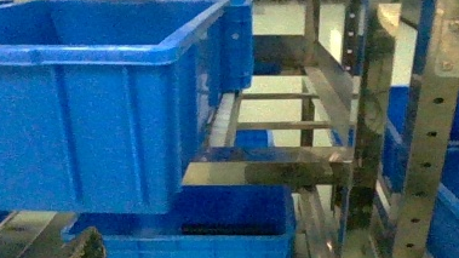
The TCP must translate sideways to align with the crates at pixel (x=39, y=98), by 21.6 centimetres to the left.
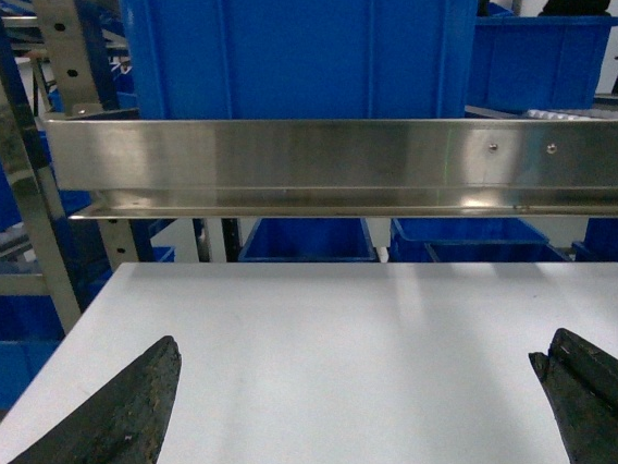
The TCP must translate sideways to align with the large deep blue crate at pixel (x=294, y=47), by 3.7 centimetres to the left.
